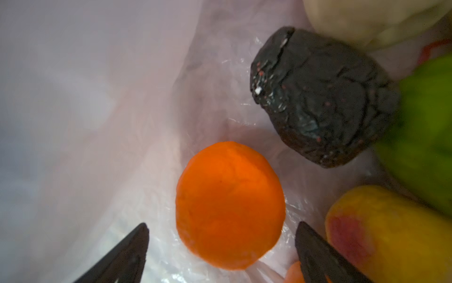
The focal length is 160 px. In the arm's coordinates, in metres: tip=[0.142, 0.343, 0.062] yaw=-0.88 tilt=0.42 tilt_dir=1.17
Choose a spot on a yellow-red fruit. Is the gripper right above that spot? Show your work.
Yellow-red fruit: pixel (391, 235)
Where the gripper would land: (223, 230)
Offset right in the picture ≈ 0.082 m
Offset up in the picture ≈ 0.011 m, ignoring height (the point only appears below the landing spot because of the viewpoint)
Picture right, in the arm's axes = (cos(yaw), sin(yaw)) = (cos(-0.88), sin(-0.88)) = (0.637, -0.771)
Picture up, in the arm's axes = (-sin(yaw), cos(yaw)) = (0.771, 0.637)
Move = offset right × picture right + offset up × picture up = 0.082 × (0.637, -0.771) + 0.011 × (0.771, 0.637) = (0.061, -0.056) m
New position = tip + move = (0.142, 0.343) + (0.061, -0.056) = (0.203, 0.287) m
Length of the move = √(0.061² + (-0.056)²) = 0.083 m
Lined up (within 0.02 m)? 0.083 ≥ 0.02, so no
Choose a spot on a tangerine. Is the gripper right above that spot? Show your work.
Tangerine: pixel (229, 205)
Where the gripper would land: (223, 230)
Offset right in the picture ≈ 0.005 m
Offset up in the picture ≈ 0.017 m
Picture right, in the arm's axes = (cos(yaw), sin(yaw)) = (cos(-0.88), sin(-0.88)) = (0.637, -0.771)
Picture up, in the arm's axes = (-sin(yaw), cos(yaw)) = (0.771, 0.637)
Move = offset right × picture right + offset up × picture up = 0.005 × (0.637, -0.771) + 0.017 × (0.771, 0.637) = (0.016, 0.007) m
New position = tip + move = (0.142, 0.343) + (0.016, 0.007) = (0.158, 0.350) m
Length of the move = √(0.016² + 0.007²) = 0.017 m
Lined up (within 0.02 m)? 0.017 < 0.02, so yes
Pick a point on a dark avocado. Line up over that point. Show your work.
Dark avocado: pixel (322, 98)
Where the gripper would land: (223, 230)
Offset right in the picture ≈ 0.047 m
Offset up in the picture ≈ 0.070 m
Picture right, in the arm's axes = (cos(yaw), sin(yaw)) = (cos(-0.88), sin(-0.88)) = (0.637, -0.771)
Picture up, in the arm's axes = (-sin(yaw), cos(yaw)) = (0.771, 0.637)
Move = offset right × picture right + offset up × picture up = 0.047 × (0.637, -0.771) + 0.070 × (0.771, 0.637) = (0.084, 0.008) m
New position = tip + move = (0.142, 0.343) + (0.084, 0.008) = (0.226, 0.351) m
Length of the move = √(0.084² + 0.008²) = 0.084 m
Already lined up (within 0.02 m)? 0.084 ≥ 0.02, so no
